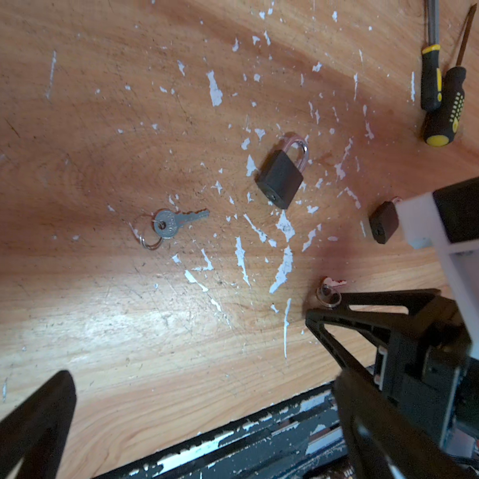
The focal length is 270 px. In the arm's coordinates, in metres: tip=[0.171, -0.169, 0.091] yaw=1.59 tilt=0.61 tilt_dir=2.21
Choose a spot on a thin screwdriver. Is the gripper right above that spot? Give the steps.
Thin screwdriver: at (429, 54)
Spot straight below the gripper: (133, 304)
Offset right in the picture ~ 0.322 m
Offset up in the picture ~ 0.202 m
Picture right, in the arm's axes = (cos(yaw), sin(yaw)) = (cos(1.59), sin(1.59)) = (-0.019, 1.000)
Picture up, in the arm's axes = (-sin(yaw), cos(yaw)) = (-1.000, -0.019)
Move = offset right * picture right + offset up * picture up = 0.322 * (-0.019, 1.000) + 0.202 * (-1.000, -0.019) = (-0.208, 0.318) m
Target = tip + move = (0.171, -0.169) + (-0.208, 0.318) = (-0.037, 0.149) m
Distance to move = sqrt((-0.208)**2 + 0.318**2) = 0.380 m
Lined up (within 0.02 m)? 0.380 >= 0.02, so no
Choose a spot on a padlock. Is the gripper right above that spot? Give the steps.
Padlock: at (280, 177)
Spot straight below the gripper: (133, 304)
Offset right in the picture ~ 0.106 m
Offset up in the picture ~ 0.074 m
Picture right, in the arm's axes = (cos(yaw), sin(yaw)) = (cos(1.59), sin(1.59)) = (-0.019, 1.000)
Picture up, in the arm's axes = (-sin(yaw), cos(yaw)) = (-1.000, -0.019)
Move = offset right * picture right + offset up * picture up = 0.106 * (-0.019, 1.000) + 0.074 * (-1.000, -0.019) = (-0.076, 0.105) m
Target = tip + move = (0.171, -0.169) + (-0.076, 0.105) = (0.095, -0.064) m
Distance to move = sqrt((-0.076)**2 + 0.105**2) = 0.130 m
Lined up (within 0.02 m)? 0.130 >= 0.02, so no
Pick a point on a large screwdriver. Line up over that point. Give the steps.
Large screwdriver: at (442, 120)
Spot straight below the gripper: (133, 304)
Offset right in the picture ~ 0.334 m
Offset up in the picture ~ 0.136 m
Picture right, in the arm's axes = (cos(yaw), sin(yaw)) = (cos(1.59), sin(1.59)) = (-0.019, 1.000)
Picture up, in the arm's axes = (-sin(yaw), cos(yaw)) = (-1.000, -0.019)
Move = offset right * picture right + offset up * picture up = 0.334 * (-0.019, 1.000) + 0.136 * (-1.000, -0.019) = (-0.142, 0.331) m
Target = tip + move = (0.171, -0.169) + (-0.142, 0.331) = (0.029, 0.162) m
Distance to move = sqrt((-0.142)**2 + 0.331**2) = 0.360 m
Already lined up (within 0.02 m)? 0.360 >= 0.02, so no
